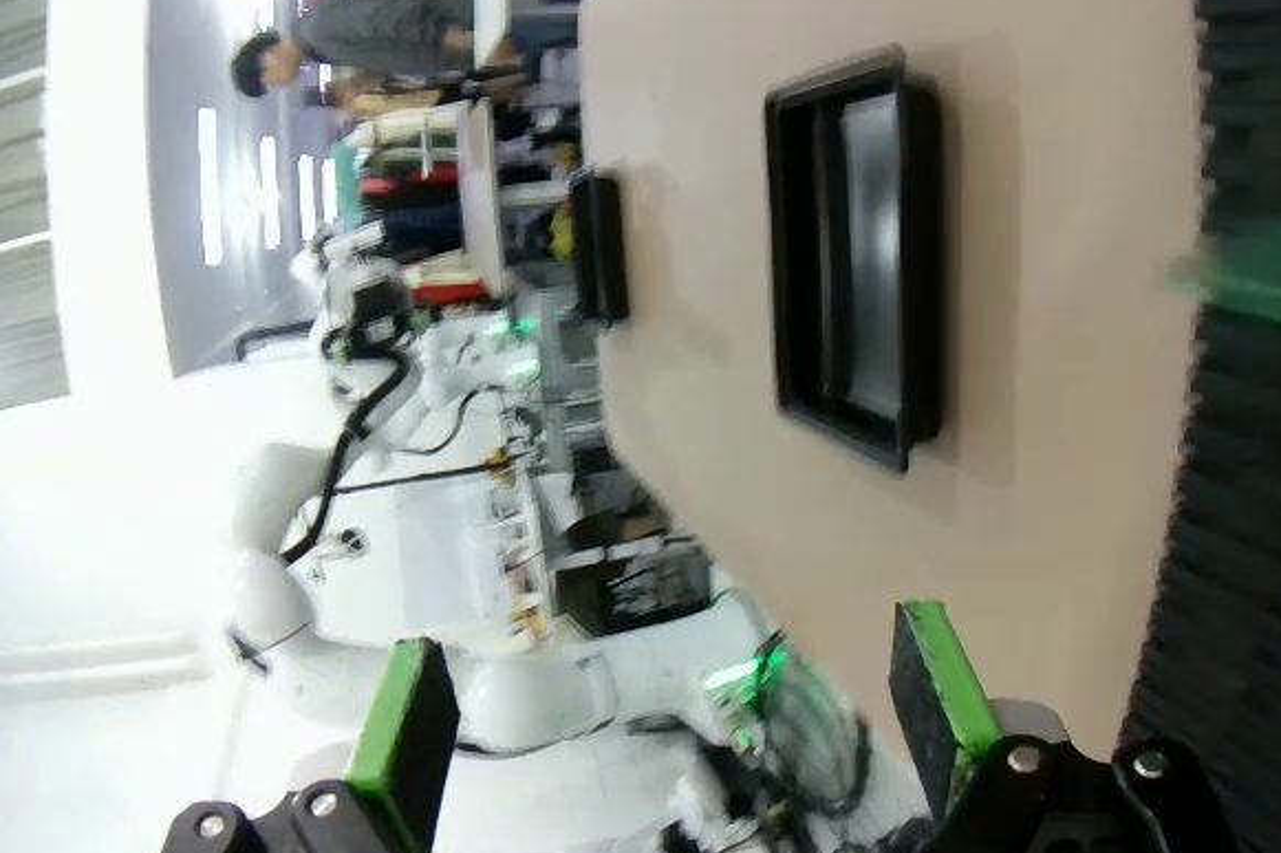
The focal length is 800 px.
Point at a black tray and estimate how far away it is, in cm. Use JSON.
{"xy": [854, 128], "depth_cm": 40.1}
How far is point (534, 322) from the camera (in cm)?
252.2
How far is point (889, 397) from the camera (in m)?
0.409
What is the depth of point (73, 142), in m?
2.972
